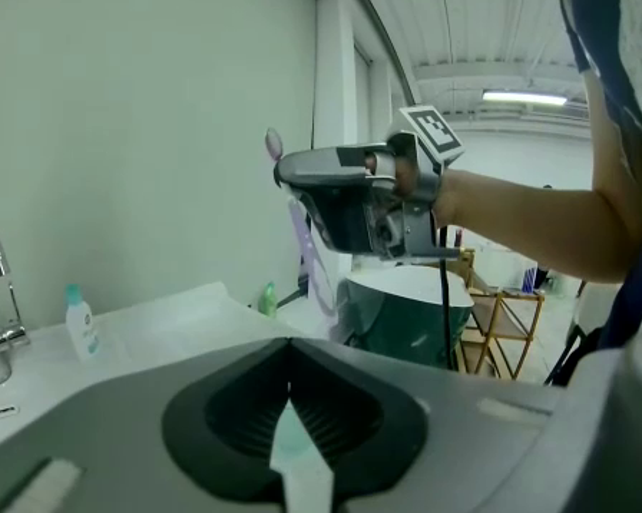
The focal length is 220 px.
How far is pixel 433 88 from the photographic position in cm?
255.0

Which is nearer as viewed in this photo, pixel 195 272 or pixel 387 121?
pixel 195 272

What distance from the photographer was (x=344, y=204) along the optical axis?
219 mm

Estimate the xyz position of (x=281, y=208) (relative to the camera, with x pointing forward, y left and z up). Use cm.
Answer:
(106.0, 19.7, 24.3)

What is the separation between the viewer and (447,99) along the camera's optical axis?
9.344 feet

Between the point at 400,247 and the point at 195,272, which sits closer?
the point at 400,247

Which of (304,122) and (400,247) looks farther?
(304,122)

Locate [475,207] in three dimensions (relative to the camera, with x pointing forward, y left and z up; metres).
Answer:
(0.195, -0.156, 0.046)

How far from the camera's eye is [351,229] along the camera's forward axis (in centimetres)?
22.5

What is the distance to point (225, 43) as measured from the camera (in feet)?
1.811

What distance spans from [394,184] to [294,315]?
1.110 m

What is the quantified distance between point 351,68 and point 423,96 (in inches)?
101.45

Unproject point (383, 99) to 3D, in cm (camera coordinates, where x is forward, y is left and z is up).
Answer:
(190.5, -69.6, 160.3)

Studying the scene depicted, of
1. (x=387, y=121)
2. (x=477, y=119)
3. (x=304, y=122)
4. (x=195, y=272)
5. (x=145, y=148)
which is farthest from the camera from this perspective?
(x=477, y=119)

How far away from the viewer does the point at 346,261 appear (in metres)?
1.391

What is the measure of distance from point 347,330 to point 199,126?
1.346 metres

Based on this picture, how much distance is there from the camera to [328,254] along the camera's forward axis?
51.68 inches

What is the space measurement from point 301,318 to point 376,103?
85.98 inches

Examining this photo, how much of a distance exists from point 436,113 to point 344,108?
3.805ft

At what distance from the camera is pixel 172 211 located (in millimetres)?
568

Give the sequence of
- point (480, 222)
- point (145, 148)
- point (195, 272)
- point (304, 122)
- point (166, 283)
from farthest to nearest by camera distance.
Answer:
point (304, 122)
point (195, 272)
point (166, 283)
point (145, 148)
point (480, 222)

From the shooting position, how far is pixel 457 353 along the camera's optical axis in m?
1.269

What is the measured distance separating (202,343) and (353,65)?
172.2 centimetres
